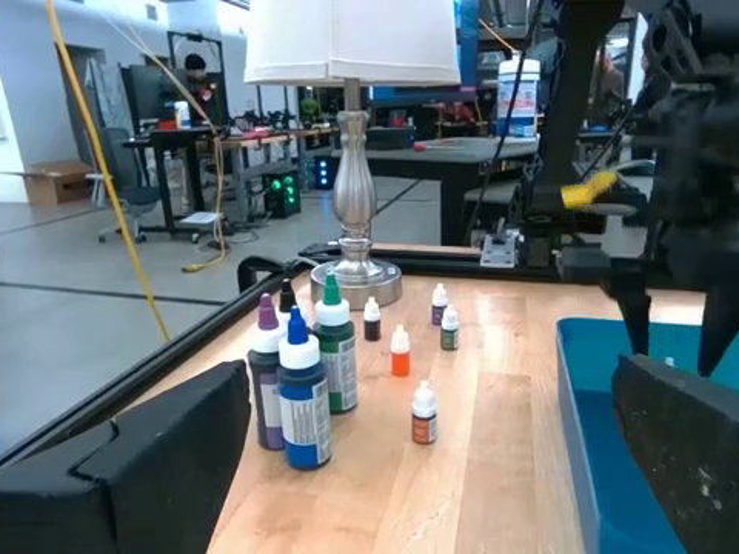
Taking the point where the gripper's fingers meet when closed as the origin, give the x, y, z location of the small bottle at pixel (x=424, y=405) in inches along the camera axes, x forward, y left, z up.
(10.7, -0.9, -3.0)

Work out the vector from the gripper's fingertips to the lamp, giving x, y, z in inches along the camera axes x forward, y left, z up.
(14.2, 2.5, 9.6)

